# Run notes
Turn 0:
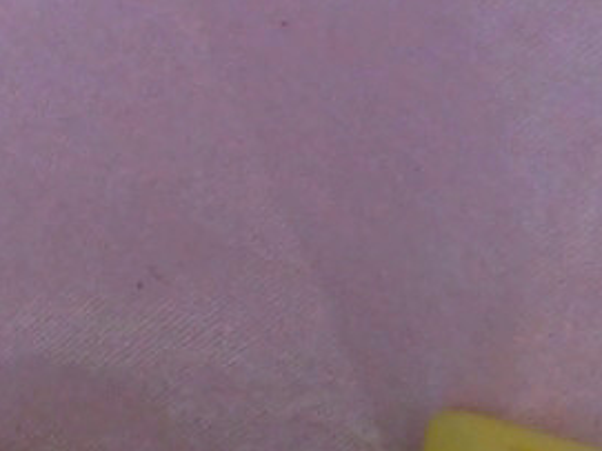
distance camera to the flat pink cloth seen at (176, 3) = 4 in
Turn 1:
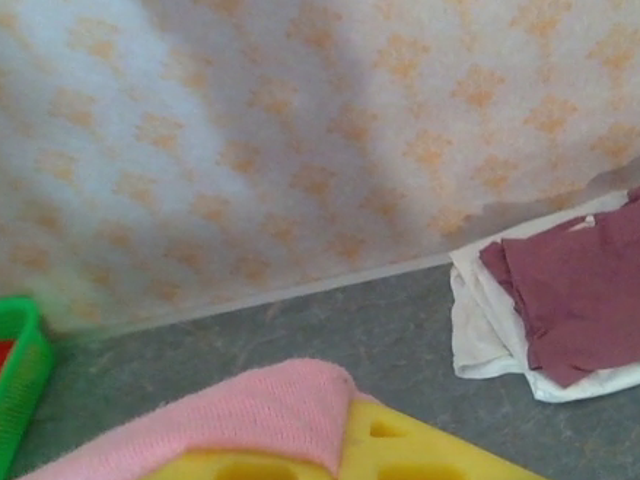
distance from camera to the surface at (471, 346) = 25 in
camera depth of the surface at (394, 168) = 27 in
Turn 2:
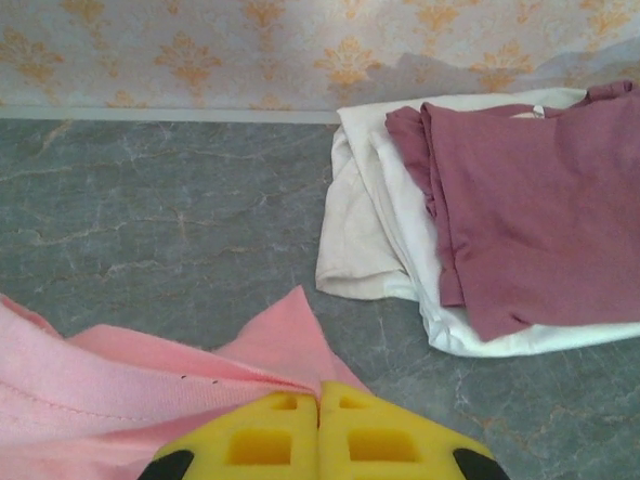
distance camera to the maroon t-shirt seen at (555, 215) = 12 in
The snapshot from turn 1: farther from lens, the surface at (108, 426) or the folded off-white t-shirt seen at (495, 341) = the surface at (108, 426)
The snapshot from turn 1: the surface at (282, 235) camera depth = 30 in
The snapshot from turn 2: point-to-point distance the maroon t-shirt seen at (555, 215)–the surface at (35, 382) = 12 in
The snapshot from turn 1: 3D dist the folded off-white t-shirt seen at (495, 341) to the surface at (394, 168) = 9 in
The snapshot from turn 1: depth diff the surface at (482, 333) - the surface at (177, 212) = -4 in
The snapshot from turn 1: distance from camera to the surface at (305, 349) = 29 in
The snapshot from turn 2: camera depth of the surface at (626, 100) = 13 in
